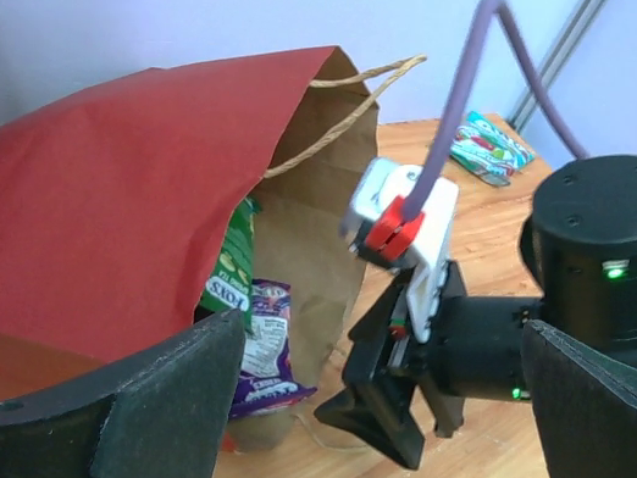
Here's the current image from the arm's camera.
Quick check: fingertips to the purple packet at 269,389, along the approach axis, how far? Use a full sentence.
Along the tool axis, the purple packet at 269,389 sits beyond the tool tip by 3.4 in.

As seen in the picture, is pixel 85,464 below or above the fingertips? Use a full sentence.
Pixel 85,464 appears below the fingertips in the picture.

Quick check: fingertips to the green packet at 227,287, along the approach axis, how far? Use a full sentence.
Along the tool axis, the green packet at 227,287 sits beyond the tool tip by 6.4 in.

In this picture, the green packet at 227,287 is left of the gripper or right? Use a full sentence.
To line up with the green packet at 227,287, the gripper must shift left.

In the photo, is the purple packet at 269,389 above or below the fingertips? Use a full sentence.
The purple packet at 269,389 appears below the fingertips in the photo.

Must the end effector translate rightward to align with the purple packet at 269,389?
no

